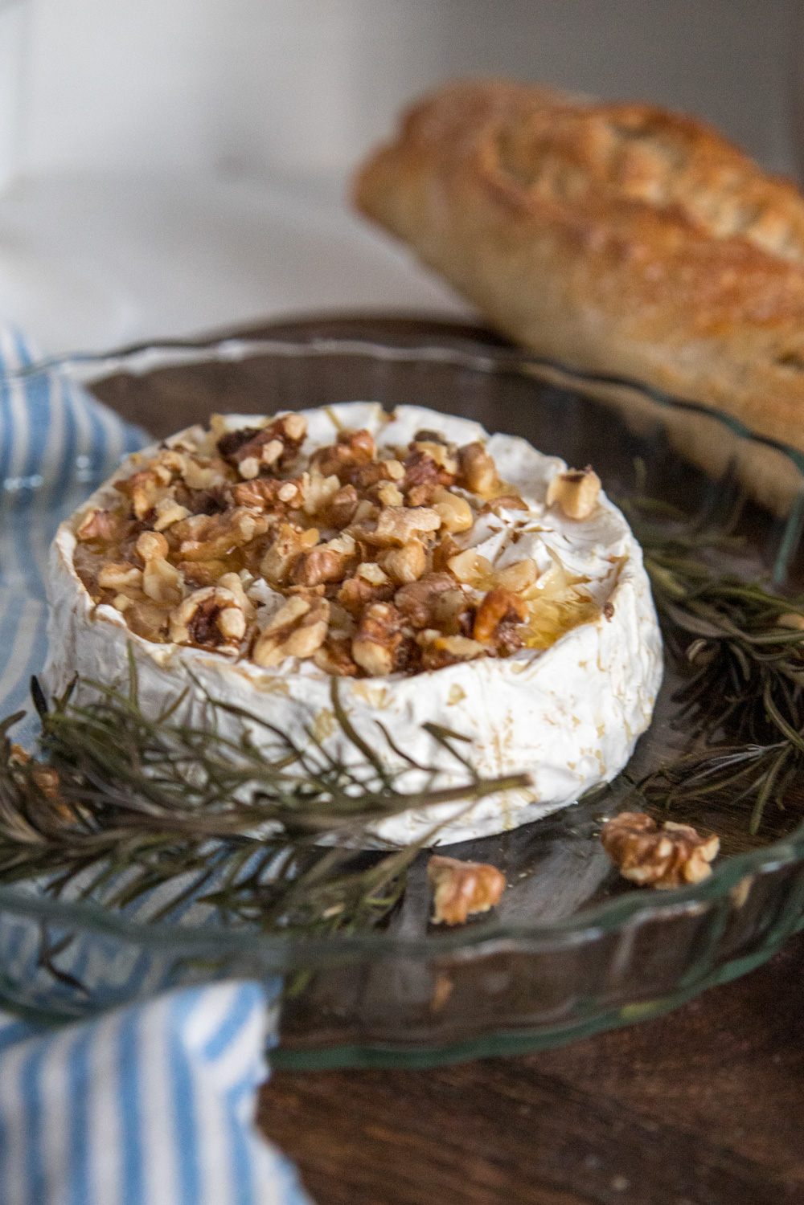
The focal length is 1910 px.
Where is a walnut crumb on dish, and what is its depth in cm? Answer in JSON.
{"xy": [658, 851], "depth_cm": 32.8}
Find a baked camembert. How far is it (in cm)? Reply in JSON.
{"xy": [374, 590], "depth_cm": 34.1}
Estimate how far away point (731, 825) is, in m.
0.349
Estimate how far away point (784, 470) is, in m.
0.431
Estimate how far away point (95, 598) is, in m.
0.347
